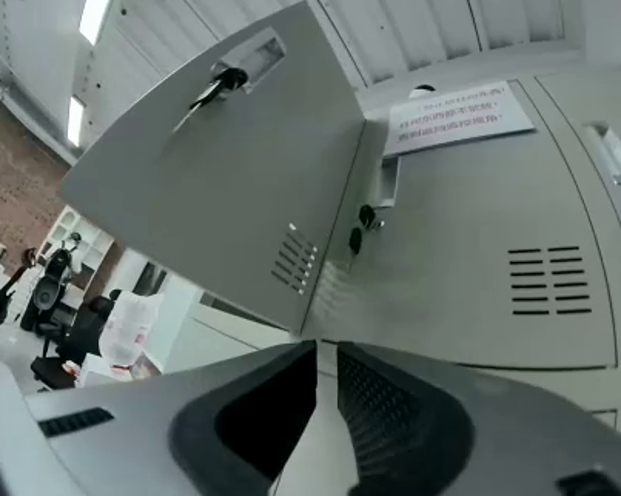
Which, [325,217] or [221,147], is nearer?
[221,147]

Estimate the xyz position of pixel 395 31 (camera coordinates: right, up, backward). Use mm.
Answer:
(462, 1213, -947)

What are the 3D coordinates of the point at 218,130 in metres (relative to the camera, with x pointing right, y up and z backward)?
(-0.078, 0.097, -0.175)

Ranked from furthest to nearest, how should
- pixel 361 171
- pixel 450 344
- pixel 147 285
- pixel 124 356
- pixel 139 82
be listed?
pixel 147 285
pixel 139 82
pixel 124 356
pixel 361 171
pixel 450 344

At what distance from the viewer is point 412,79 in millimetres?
1075

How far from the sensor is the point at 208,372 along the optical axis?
7.7cm

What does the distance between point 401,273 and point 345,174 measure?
0.198m

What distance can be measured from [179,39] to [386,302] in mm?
2217

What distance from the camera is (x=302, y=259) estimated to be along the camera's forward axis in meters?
0.272

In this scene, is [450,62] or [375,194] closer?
[375,194]

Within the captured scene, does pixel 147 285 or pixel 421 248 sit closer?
pixel 421 248

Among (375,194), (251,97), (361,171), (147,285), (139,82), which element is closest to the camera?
(251,97)

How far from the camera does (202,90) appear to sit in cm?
15.7

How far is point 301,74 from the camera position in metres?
0.259

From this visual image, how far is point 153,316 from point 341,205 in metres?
1.542

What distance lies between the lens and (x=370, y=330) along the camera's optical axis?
21.7cm

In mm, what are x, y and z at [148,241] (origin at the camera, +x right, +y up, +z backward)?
(-107, 3, -138)

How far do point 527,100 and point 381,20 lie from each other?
1.261 metres

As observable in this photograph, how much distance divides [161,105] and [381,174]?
0.908 ft

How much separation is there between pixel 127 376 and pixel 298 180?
1676 millimetres

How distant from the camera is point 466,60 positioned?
88.7cm

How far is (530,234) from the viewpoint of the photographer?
0.531 ft

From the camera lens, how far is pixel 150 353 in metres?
1.806
